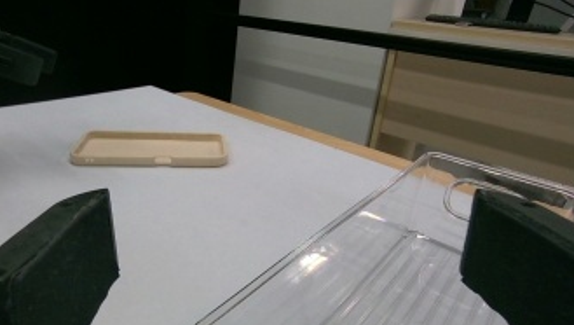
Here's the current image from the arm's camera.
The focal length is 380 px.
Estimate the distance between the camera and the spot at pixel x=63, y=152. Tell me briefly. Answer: 404 mm.
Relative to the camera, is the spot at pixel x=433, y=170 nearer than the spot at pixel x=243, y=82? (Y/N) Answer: Y
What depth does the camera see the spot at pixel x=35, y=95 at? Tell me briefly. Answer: Its depth is about 1194 mm.
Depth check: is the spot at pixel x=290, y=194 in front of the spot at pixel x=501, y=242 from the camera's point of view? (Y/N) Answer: N
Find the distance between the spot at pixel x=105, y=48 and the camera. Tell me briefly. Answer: Approximately 1368 mm.
